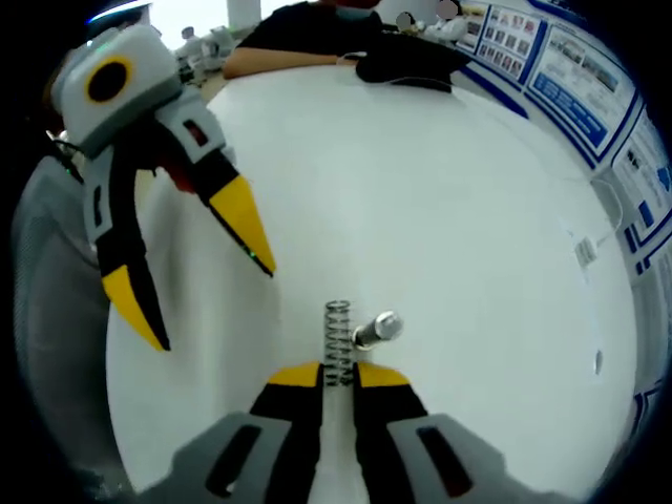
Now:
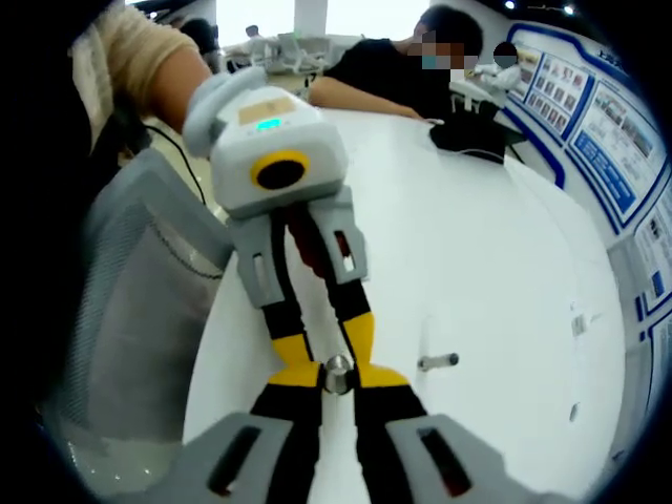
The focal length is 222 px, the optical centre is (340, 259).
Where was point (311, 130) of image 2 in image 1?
moved
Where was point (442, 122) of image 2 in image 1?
[364, 53]
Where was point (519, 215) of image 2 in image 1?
[478, 135]
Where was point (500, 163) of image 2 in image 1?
[446, 91]
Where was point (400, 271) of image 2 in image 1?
[306, 205]
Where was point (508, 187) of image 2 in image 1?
[458, 111]
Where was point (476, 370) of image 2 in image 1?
[456, 334]
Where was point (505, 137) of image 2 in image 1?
[445, 61]
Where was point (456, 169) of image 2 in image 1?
[389, 97]
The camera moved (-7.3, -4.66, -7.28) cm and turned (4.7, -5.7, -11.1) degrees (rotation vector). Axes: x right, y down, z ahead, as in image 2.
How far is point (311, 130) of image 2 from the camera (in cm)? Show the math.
In image 1: it moved, so can't triangulate
Estimated depth ≈ 8.0 cm
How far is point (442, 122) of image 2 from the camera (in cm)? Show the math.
In image 1: (364, 53)
Lens distortion: too large to triangulate
Estimated depth ≈ 37.3 cm
